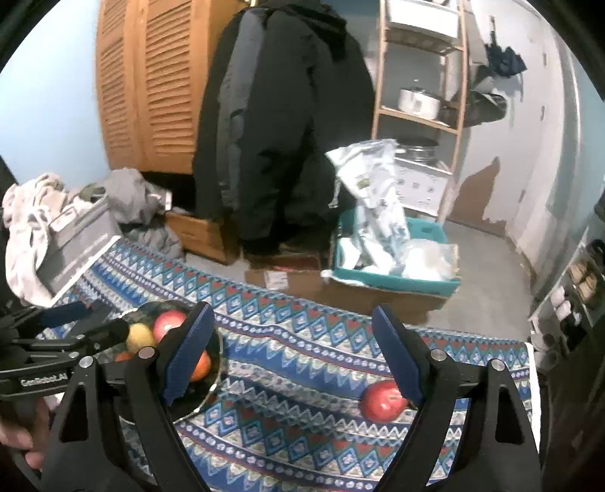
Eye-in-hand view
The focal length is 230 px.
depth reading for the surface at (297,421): 26.4 cm
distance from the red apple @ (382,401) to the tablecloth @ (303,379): 12.7 cm
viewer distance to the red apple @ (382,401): 24.6 cm
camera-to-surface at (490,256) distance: 114.2 cm
